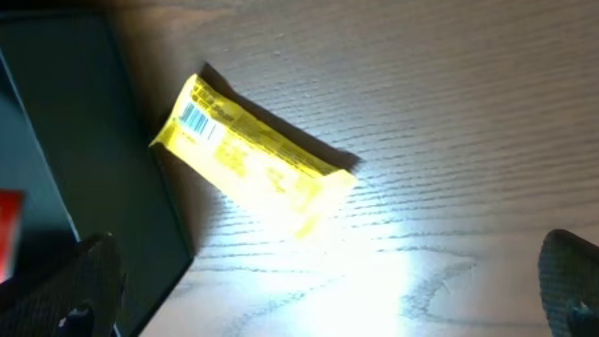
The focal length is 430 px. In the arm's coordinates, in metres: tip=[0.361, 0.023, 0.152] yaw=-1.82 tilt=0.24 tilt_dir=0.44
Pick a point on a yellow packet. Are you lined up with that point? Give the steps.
Yellow packet: pixel (282, 183)
Going straight down, the gripper lands at: (369, 99)
Error right in the image: about -0.049 m
Error up in the image: about -0.050 m
Image right, in the arm's axes = (cos(yaw), sin(yaw)) = (cos(-1.82), sin(-1.82)) = (-0.247, -0.969)
Image up, in the arm's axes = (-sin(yaw), cos(yaw)) = (0.969, -0.247)
Move = error right * image right + error up * image up = -0.049 * (-0.247, -0.969) + (-0.050) * (0.969, -0.247) = (-0.036, 0.060) m
New position = tip + move = (0.361, 0.023) + (-0.036, 0.060) = (0.325, 0.083) m
Length of the move = sqrt((-0.036)^2 + 0.060^2) = 0.070 m
Lined up (within 0.02 m)? 0.070 >= 0.02, so no
